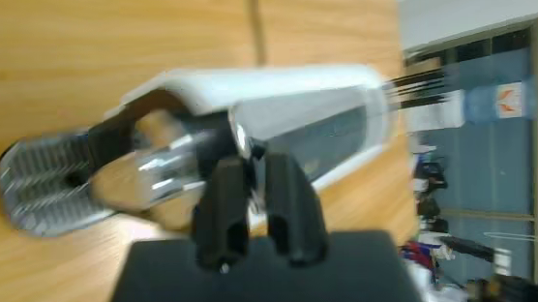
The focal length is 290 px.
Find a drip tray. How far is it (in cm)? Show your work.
Position in the image: (44, 171)
Edge pixels: (34, 138), (66, 232)
Span in pixels = sqrt((66 - 34)^2 + (232 - 138)^2) = 99 px
Real span ≈ 8.4 cm
Distance = focal length * real span / span in pixels = 290 * 8.4 / 99 = 24.6 cm
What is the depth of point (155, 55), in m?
0.333
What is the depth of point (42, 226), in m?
0.241
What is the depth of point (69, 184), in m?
0.253
